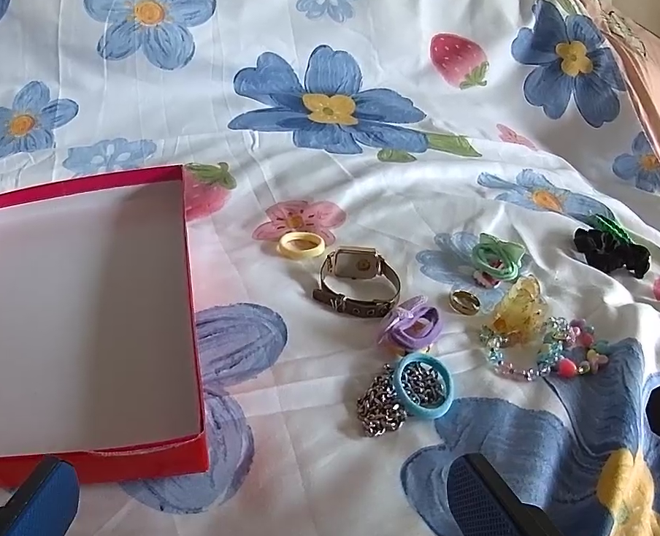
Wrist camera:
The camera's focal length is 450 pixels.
Let me know the depth of pixel (x=57, y=394). No need to be exact. 20 cm
Work out how far pixel (x=217, y=360) is from the camera's viewpoint. No need to be exact. 24 cm
Depth of pixel (x=161, y=160) from the viewer? No need to be exact. 48 cm
Distance of pixel (x=316, y=428) from the lens? No need to be exact. 21 cm
Depth reading at pixel (x=460, y=463)? No need to be exact. 10 cm
What depth would a depth sensor at the camera report for pixel (x=523, y=236)? No need to be exact. 40 cm
